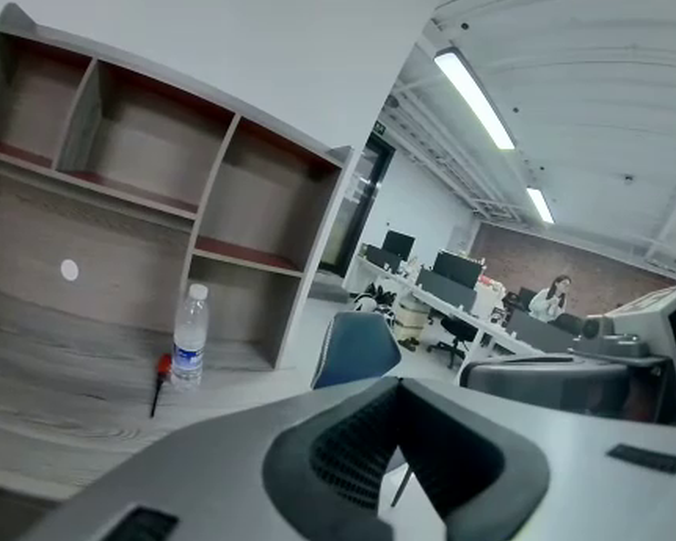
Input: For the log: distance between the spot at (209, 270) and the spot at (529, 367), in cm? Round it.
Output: 65cm
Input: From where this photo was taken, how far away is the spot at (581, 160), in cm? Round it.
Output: 158cm
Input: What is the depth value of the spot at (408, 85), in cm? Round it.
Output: 191cm
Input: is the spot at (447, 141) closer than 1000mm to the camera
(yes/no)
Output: no
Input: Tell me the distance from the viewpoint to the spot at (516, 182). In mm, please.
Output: 2811mm
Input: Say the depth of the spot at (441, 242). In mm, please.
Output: 4475mm
